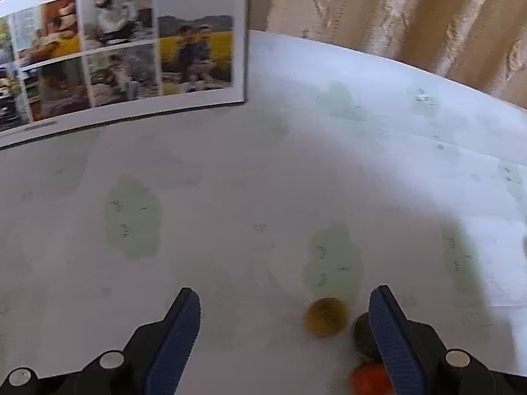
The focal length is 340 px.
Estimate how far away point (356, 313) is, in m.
0.227
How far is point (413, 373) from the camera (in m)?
0.075
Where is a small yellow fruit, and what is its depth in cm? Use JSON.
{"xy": [326, 318], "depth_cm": 20.2}
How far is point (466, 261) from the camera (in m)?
0.267
